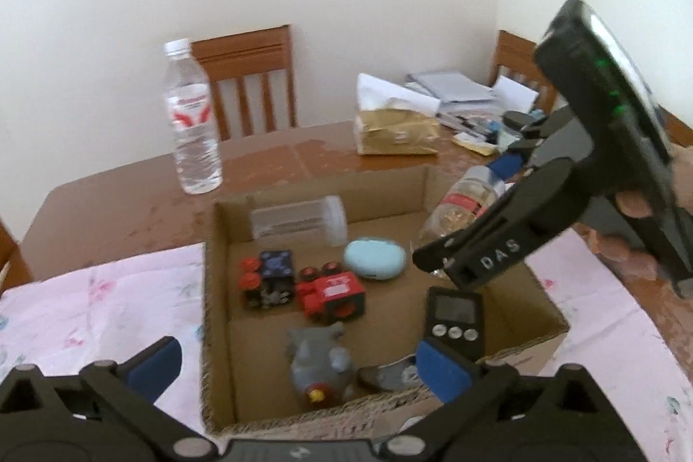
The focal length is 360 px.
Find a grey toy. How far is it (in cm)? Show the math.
Location: (321, 365)
Edge pixels: (291, 372), (350, 357)
Span in pixels = √((350 - 291)² + (372 - 357)²) = 61 px
Real span ≈ 3.8 cm
Distance from the camera = focal length × real span / span in pixels = 360 × 3.8 / 61 = 22.4 cm
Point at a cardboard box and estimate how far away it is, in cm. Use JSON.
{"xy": [248, 394], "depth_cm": 26.0}
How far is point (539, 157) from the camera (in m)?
0.166
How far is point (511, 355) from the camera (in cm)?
19.3
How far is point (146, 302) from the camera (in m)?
0.352
